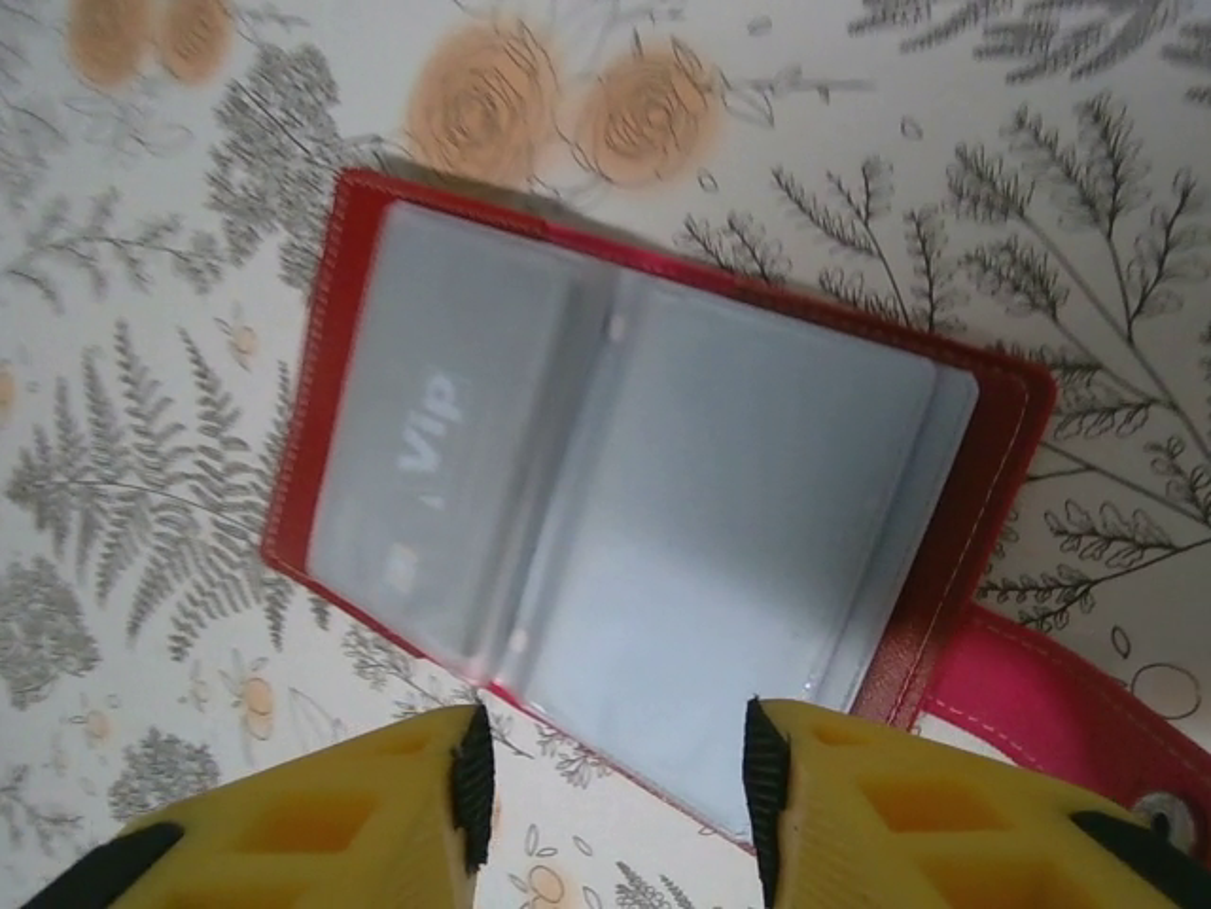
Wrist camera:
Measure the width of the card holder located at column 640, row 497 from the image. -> Roughly 3.9 inches.
